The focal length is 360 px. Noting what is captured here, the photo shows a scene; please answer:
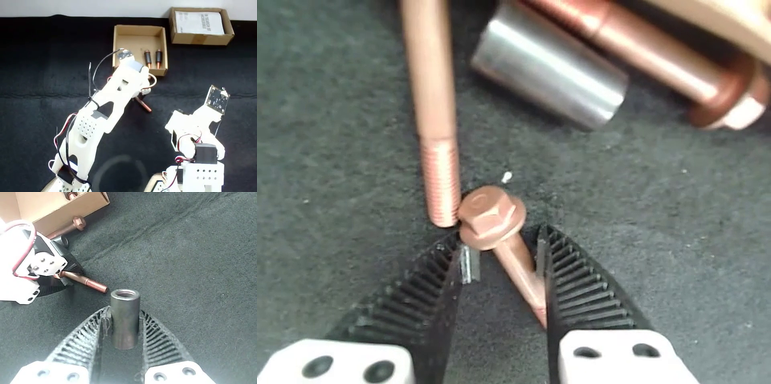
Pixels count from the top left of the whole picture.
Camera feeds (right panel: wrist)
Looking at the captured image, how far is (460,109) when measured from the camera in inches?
4.14

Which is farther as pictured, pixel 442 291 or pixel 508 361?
pixel 508 361

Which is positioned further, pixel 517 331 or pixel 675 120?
pixel 517 331

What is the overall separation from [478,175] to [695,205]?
0.227 ft

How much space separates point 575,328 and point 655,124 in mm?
61

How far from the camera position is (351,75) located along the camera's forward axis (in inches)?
3.68

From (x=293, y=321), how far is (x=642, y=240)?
125mm

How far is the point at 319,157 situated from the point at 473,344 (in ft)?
0.294

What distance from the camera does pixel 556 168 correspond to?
0.370 ft

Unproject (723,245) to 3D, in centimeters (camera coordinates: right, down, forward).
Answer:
(7.2, 2.0, 12.2)

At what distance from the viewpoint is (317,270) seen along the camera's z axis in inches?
4.75

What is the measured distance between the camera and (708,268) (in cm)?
12.6

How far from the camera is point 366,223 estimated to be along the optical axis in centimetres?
11.2

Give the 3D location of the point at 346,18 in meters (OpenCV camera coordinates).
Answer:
(-0.039, -0.041, 0.088)

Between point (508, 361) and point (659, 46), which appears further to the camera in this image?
point (508, 361)

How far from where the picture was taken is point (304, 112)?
0.098m

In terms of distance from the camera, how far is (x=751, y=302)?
131mm
